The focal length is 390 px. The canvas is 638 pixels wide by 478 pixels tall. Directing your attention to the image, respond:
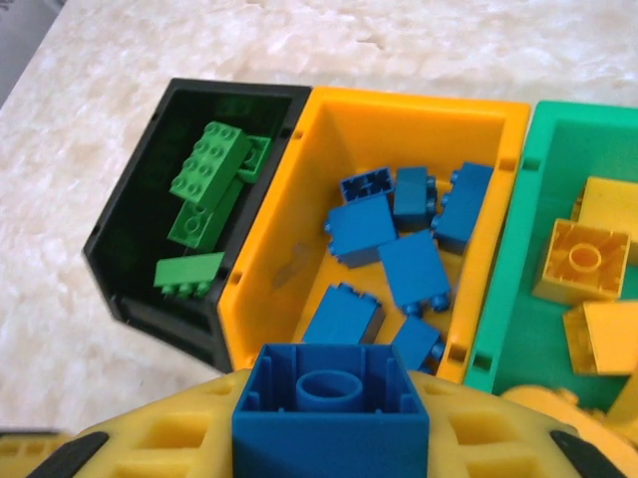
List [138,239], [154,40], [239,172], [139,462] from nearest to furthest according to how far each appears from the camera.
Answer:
[139,462] → [138,239] → [239,172] → [154,40]

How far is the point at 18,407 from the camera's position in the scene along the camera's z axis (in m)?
0.336

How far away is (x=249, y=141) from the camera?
0.991ft

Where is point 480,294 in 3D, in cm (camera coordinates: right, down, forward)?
(6.7, 2.1, 16.3)

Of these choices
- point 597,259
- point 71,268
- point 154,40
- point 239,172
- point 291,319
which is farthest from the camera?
point 154,40

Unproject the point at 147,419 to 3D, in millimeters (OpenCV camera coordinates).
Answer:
(-30, 31, 67)

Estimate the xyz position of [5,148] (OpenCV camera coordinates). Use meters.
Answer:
(-0.397, -0.120, 0.491)

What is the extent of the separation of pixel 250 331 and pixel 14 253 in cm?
34.6

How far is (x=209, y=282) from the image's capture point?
0.887ft

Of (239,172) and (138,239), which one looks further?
(239,172)

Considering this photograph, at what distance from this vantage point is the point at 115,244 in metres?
0.268

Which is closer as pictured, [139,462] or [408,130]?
[139,462]

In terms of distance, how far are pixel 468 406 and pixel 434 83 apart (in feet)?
0.924

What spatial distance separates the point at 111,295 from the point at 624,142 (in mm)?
311

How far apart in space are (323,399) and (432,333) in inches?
5.73

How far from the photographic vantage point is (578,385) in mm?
200

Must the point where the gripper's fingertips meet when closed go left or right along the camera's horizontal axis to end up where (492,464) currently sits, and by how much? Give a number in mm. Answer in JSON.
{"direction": "right", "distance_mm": 24}

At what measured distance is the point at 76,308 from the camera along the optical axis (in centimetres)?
35.2

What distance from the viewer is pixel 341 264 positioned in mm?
270

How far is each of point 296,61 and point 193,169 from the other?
15.1 cm

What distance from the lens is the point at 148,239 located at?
290mm

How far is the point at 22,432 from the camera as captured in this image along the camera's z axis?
21.6 cm

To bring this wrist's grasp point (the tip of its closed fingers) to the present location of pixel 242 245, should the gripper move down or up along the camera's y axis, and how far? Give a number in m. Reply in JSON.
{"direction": "up", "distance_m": 0.034}

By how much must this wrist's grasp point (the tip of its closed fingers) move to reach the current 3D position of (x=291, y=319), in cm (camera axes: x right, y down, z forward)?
(-1.9, 1.4, 16.3)

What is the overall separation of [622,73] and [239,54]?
12.59 inches

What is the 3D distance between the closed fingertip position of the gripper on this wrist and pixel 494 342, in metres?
0.091
